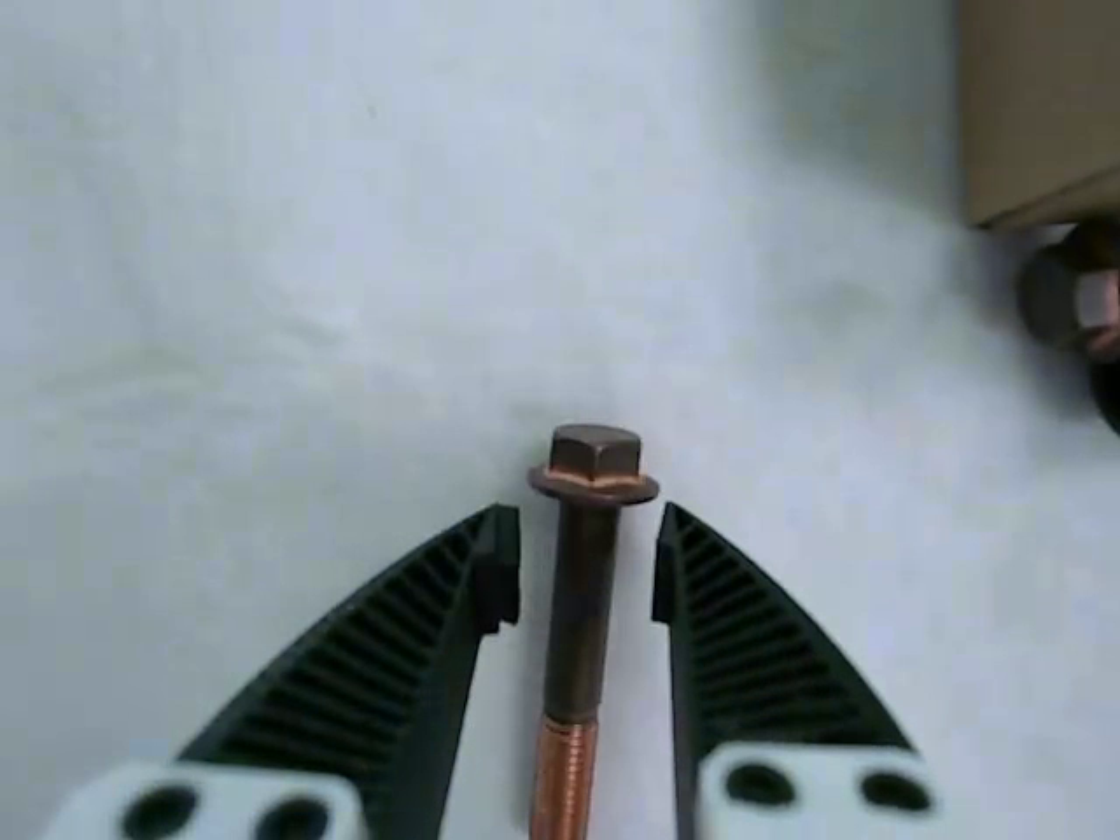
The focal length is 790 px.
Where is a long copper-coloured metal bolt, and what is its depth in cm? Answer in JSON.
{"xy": [578, 665], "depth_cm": 13.3}
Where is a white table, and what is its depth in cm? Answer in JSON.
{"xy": [265, 263], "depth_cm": 14.5}
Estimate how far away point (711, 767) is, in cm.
7.5
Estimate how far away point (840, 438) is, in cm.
13.9
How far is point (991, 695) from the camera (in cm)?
14.0
